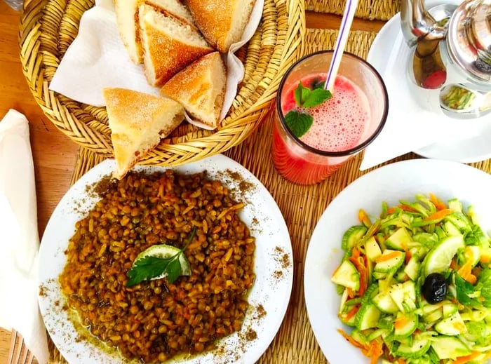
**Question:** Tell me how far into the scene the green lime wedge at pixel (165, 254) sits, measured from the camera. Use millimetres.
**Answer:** ~603 millimetres

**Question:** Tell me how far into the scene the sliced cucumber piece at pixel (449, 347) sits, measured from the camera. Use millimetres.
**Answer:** ~573 millimetres

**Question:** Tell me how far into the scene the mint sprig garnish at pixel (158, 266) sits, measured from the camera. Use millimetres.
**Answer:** ~594 millimetres

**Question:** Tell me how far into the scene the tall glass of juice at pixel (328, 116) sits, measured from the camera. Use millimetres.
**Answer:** ~571 millimetres

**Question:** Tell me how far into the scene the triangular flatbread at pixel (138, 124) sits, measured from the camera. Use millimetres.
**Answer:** ~561 millimetres

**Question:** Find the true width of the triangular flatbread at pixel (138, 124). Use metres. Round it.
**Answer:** ~0.07 metres

